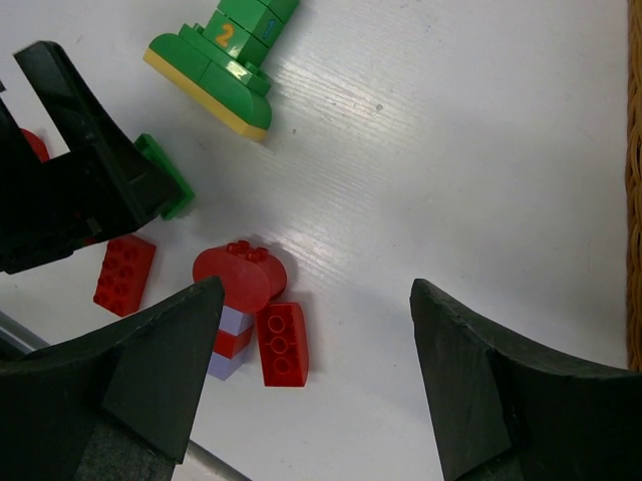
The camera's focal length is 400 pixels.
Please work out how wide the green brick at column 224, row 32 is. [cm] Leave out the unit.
1.9
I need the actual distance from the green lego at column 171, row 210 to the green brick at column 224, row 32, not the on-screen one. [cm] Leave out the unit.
12.8
